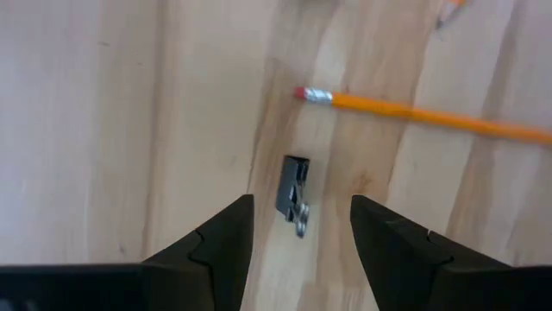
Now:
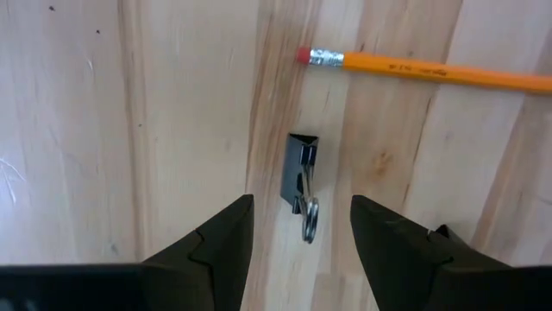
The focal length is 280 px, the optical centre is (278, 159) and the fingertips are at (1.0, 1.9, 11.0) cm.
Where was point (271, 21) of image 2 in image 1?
[275, 65]
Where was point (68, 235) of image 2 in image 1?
[81, 236]
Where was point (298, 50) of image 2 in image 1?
[297, 89]
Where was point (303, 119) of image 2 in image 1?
[297, 144]
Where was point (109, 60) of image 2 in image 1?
[145, 87]
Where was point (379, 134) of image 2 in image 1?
[360, 160]
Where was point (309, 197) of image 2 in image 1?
[302, 201]
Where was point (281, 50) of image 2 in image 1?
[283, 88]
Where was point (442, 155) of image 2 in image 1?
[411, 181]
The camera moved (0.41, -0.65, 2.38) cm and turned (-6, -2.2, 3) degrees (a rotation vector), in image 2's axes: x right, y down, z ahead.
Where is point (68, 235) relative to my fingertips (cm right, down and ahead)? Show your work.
Same point in image 1: (81, 236)
Lens distortion: small
Corrected for the turn = (81, 236) rotated by (6, 2.2, -3) degrees = (104, 213)
Shift in x = 104 − 68 = 36 px
Pixels from centre = 104 − 278 = -174 px
Depth = (focal length × move right − pixels from centre × move ahead) / shift = (280 × 0.41 − (-174) × 2.38) / 36 = (114.8 − (-414.12)) / 36 = 528.92 / 36 = 14.7 cm
Right of the camera ≈ -11.2 cm
Down from the camera ≈ 4.1 cm
From the fingertips = (right, down, depth) − fingertips = (-11.2, 4.1, 14.7) − (1.0, 1.9, 11.0) = (-12.2, 2.2, 3.7) cm
Would closing now pinch that exact spot? no
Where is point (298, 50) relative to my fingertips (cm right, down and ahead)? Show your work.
Same point in image 1: (297, 89)
Lens distortion: small
Corrected for the turn = (297, 89) rotated by (6, 2.2, -3) degrees = (304, 55)
Shift in x = 304 − 298 = 6 px, too small to triangulate
Depth by eye ≈ 11.2 cm
Right of the camera = (x − centre x) × depth / focal length = (298 − 278) × 11.2 / 280 = 0.8 cm
Down from the camera = (y − centre y) × depth / focal length = (50 − 159) × 11.2 / 280 = -4.4 cm
From the fingertips = (right, down, depth) − fingertips = (0.8, -4.4, 11.2) − (1.0, 1.9, 11.0) = (-0.2, -6.3, 0.2) cm
Would closing now pinch that exact spot? no
